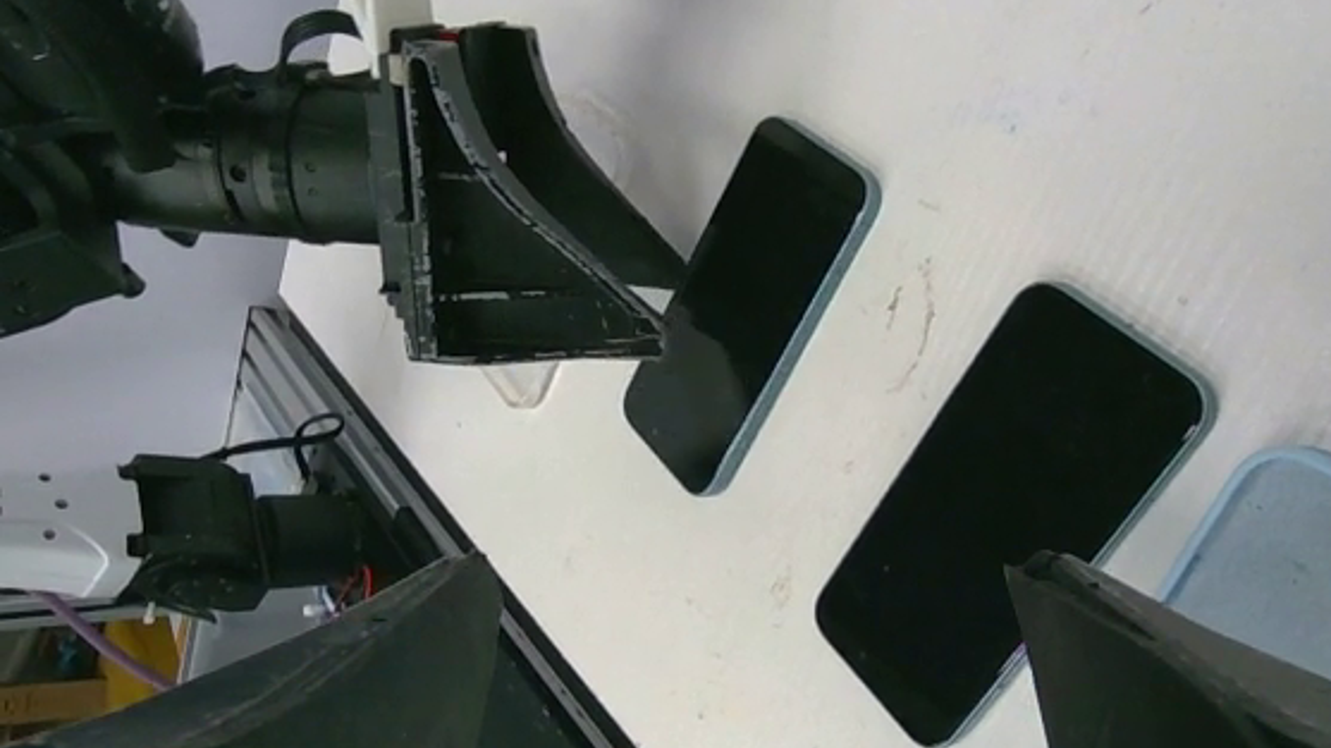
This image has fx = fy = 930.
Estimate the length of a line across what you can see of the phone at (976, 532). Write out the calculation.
Physical size ≈ 14.5 cm
Edges: (861, 679), (1132, 336)
Size in the image = √((1132 − 861)² + (679 − 336)²) = 437 px
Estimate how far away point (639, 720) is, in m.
0.425
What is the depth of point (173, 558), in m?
0.534
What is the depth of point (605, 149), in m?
0.453
